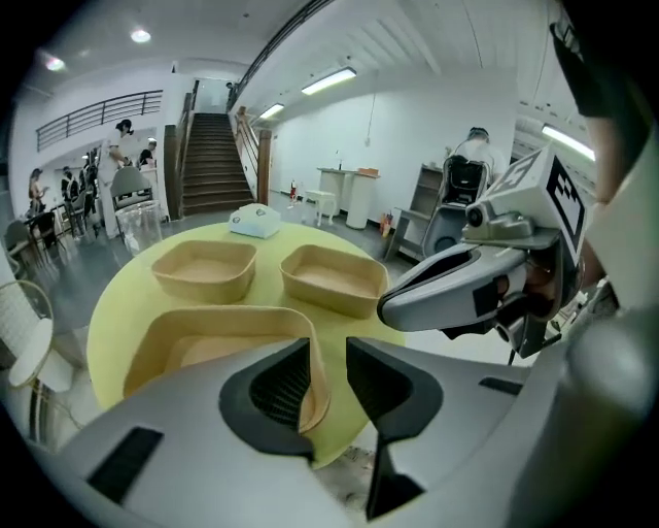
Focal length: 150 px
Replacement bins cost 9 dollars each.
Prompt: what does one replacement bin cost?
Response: One replacement bin costs 9 dollars.

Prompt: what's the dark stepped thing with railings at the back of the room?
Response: a staircase

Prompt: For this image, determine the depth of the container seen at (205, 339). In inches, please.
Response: 5 inches

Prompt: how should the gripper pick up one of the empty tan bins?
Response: Pinch one thin side wall from above and lift slowly so the bin doesn't tip.

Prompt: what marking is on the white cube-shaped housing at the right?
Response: It has a black-and-white square fiducial-style marker on it.

